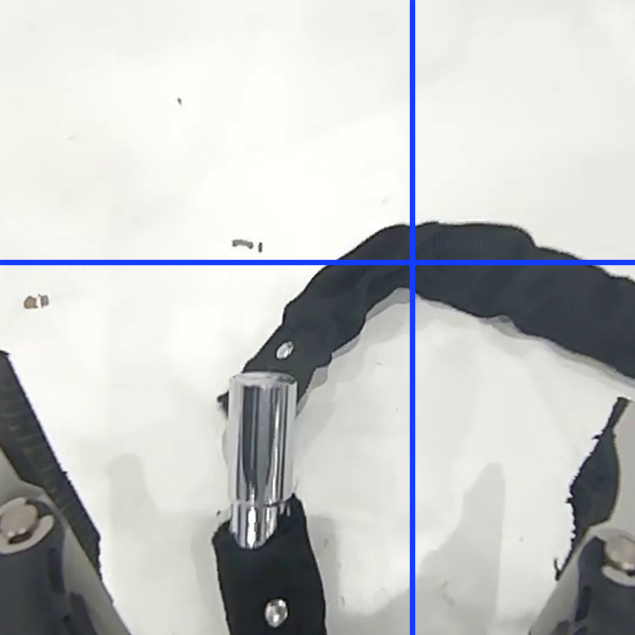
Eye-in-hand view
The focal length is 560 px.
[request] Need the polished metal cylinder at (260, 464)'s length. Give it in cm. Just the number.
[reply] 4.9
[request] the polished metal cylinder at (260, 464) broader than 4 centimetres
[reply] no
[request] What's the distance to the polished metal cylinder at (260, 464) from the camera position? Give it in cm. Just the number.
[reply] 15.1
